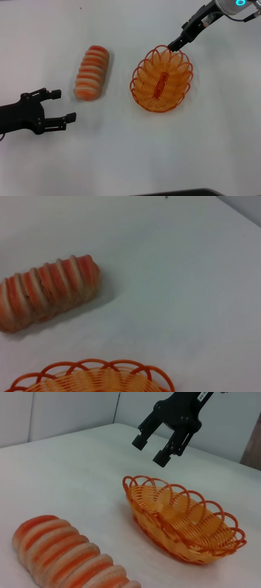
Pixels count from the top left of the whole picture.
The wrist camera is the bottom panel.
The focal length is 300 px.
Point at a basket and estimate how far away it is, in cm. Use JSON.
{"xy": [181, 522], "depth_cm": 41.1}
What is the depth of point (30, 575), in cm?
27.7
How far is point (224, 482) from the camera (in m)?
0.62
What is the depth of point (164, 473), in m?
0.59
